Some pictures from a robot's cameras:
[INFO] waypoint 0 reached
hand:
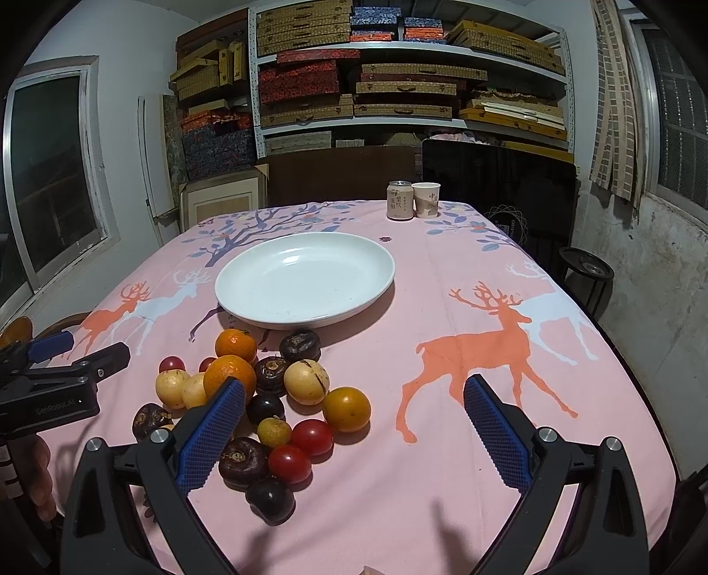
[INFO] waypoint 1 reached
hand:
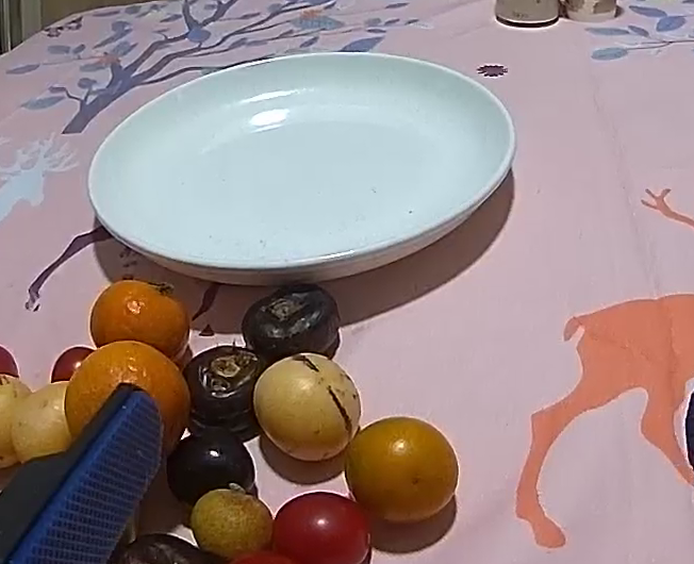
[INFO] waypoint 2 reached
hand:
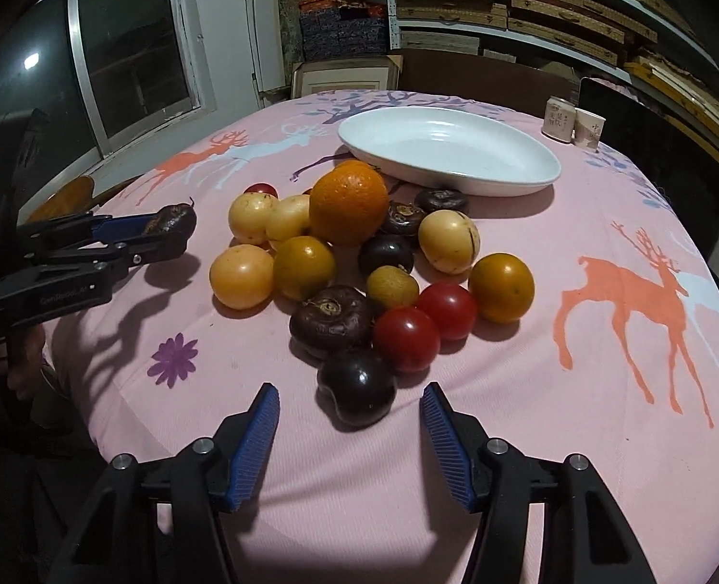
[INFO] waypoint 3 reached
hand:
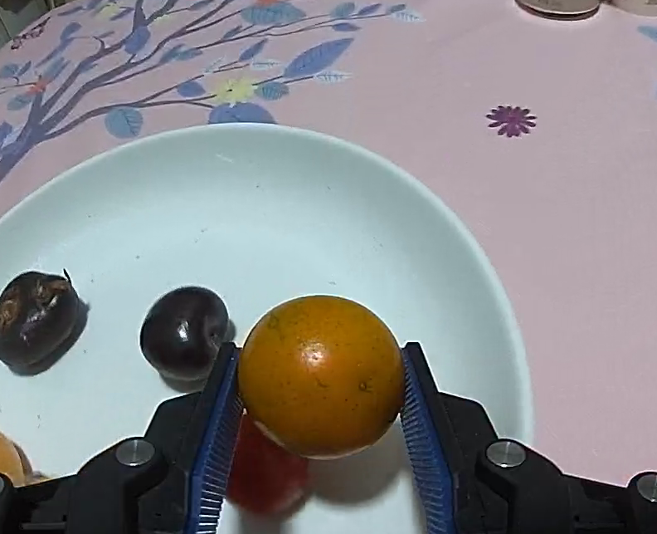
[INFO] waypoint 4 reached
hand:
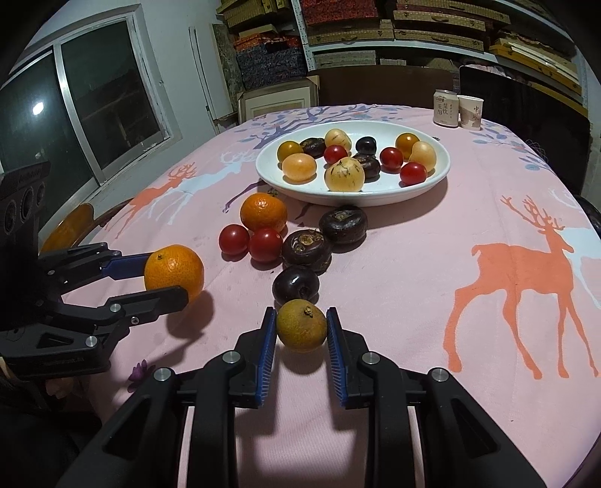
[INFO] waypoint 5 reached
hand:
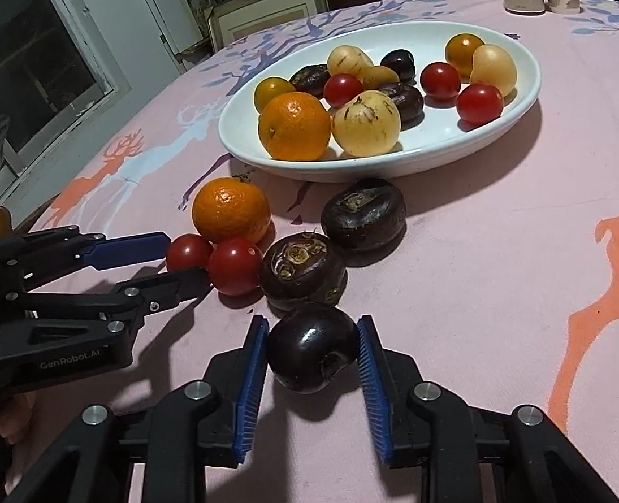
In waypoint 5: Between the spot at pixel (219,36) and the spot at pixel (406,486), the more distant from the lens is the spot at pixel (219,36).
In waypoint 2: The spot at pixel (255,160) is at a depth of 341 mm.
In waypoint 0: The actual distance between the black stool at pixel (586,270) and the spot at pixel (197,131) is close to 2445 mm.
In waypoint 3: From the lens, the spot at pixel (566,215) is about 201 mm away.
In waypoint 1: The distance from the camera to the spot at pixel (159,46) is 646 mm.
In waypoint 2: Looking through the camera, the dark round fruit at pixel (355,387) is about 108 mm away.
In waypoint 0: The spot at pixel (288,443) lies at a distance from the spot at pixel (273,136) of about 1630 mm.
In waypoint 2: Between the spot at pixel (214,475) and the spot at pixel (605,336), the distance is 213 mm.
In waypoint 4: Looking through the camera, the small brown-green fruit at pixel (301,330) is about 108 mm away.
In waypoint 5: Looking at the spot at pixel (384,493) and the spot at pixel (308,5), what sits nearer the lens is the spot at pixel (384,493).
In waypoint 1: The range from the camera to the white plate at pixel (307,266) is 287 mm.
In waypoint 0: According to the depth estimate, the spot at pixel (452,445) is 185 mm from the camera.
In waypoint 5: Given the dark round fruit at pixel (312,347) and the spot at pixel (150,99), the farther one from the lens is the spot at pixel (150,99).
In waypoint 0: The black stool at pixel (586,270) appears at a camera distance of 1000 mm.
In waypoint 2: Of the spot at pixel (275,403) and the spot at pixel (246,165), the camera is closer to the spot at pixel (275,403).
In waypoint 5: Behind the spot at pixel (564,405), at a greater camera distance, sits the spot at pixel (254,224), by 92 mm.
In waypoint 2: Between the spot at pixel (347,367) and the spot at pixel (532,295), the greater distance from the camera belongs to the spot at pixel (532,295).
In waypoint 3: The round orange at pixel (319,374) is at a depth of 103 mm.
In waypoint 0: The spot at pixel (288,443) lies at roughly 184 mm from the camera.
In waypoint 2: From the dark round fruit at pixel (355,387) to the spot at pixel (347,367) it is 9 mm.
